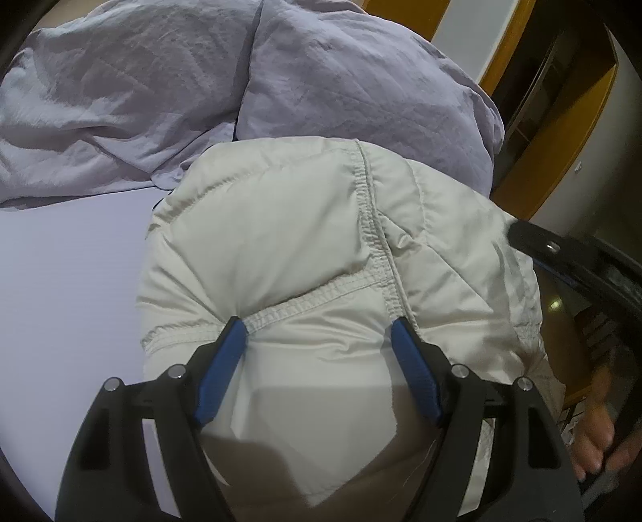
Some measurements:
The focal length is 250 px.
- depth of the cream padded jacket located at column 281, row 225
Report lengths in inches.
- 4.7 in
- How far back from the lens is pixel column 395, row 198? Report lengths in inches.
- 5.3 in
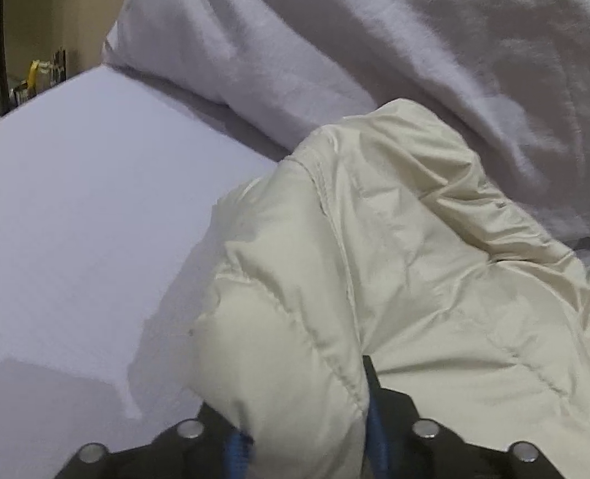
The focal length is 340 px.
- depth of pixel column 194, row 264
Report lengths in inches.
- 7.9 in
- How far back from the lens is the pale lilac bed sheet located at column 23, row 265? Report lengths in inches.
- 6.3 in
